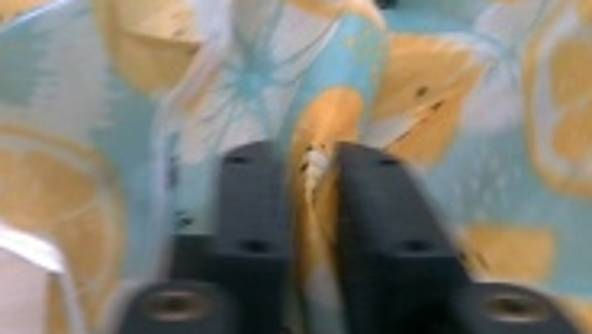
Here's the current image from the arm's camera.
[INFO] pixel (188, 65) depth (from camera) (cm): 14.4
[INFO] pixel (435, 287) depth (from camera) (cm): 8.4
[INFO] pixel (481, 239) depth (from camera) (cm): 14.2
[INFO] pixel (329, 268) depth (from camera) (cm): 10.5
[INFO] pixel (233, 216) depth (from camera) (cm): 9.3
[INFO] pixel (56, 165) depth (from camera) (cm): 15.9
